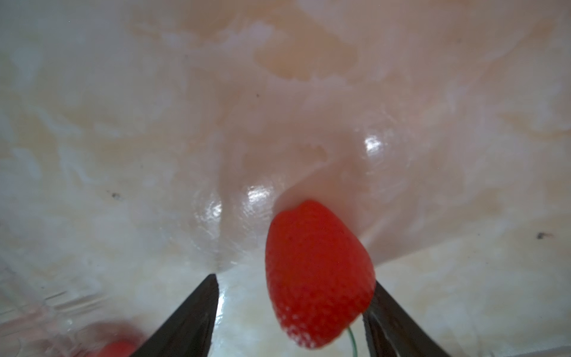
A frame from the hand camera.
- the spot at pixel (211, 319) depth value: 0.091 meters.
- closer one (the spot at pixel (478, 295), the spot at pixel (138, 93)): The spot at pixel (138, 93).
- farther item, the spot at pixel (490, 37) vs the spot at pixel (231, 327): The spot at pixel (231, 327).
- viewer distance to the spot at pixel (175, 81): 0.065 meters.
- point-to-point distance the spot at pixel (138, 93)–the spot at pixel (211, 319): 0.091 meters.
